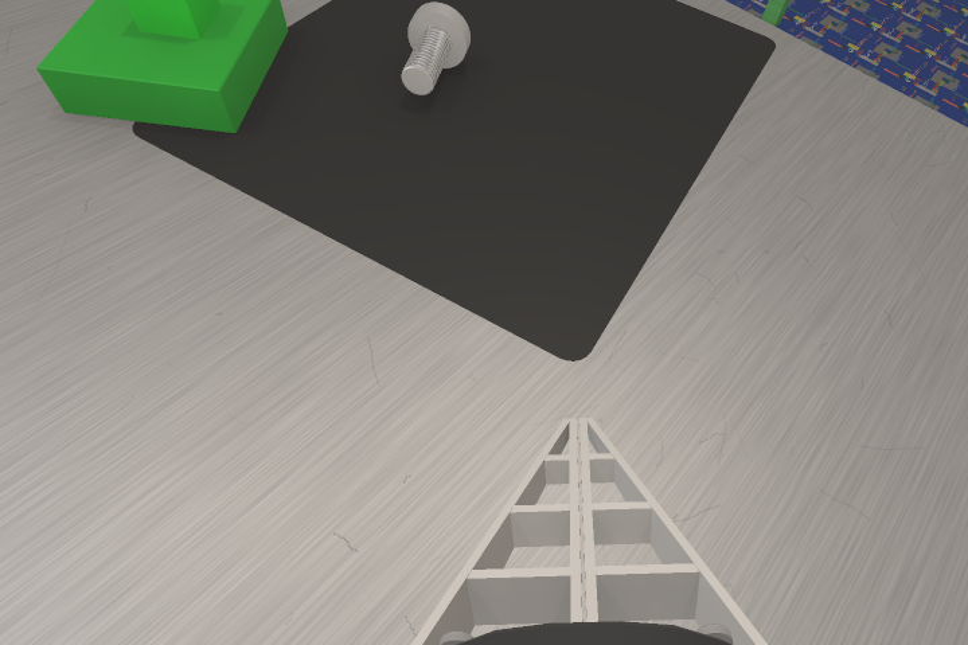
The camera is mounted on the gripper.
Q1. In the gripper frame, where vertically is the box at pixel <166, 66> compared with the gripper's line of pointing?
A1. Up by 5.8 cm.

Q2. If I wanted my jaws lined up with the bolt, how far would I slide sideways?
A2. Left by 8.2 cm.

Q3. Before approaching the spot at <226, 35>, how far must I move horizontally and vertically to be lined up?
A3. Left by 19.6 cm and up by 7.1 cm.

